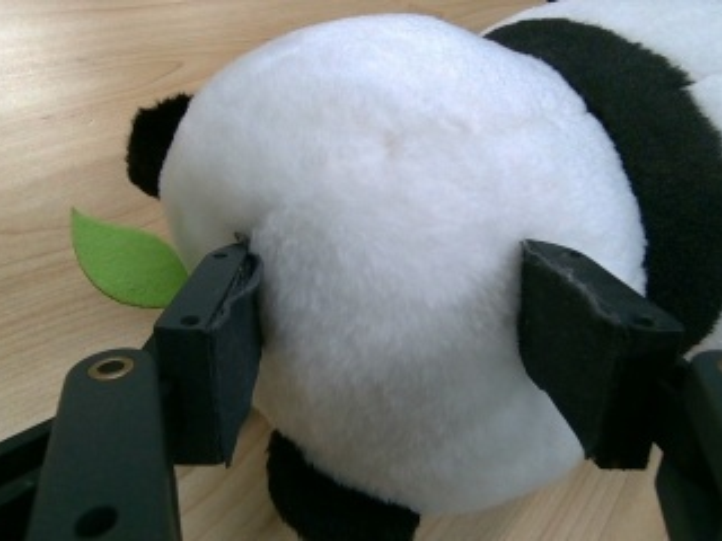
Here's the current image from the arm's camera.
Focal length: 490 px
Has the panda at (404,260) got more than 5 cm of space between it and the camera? yes
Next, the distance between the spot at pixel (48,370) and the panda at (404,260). 11.8 cm
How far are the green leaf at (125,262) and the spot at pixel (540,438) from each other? 14.4 cm
